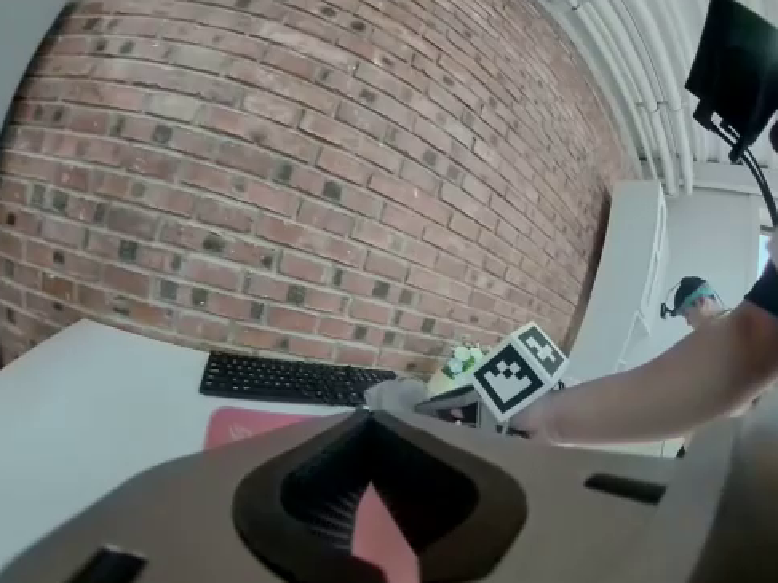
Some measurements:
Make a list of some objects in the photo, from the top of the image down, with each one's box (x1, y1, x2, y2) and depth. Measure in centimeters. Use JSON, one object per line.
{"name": "green and white plant", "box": [441, 343, 487, 379], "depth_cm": 52.4}
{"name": "black keyboard", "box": [200, 351, 396, 407], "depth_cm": 37.6}

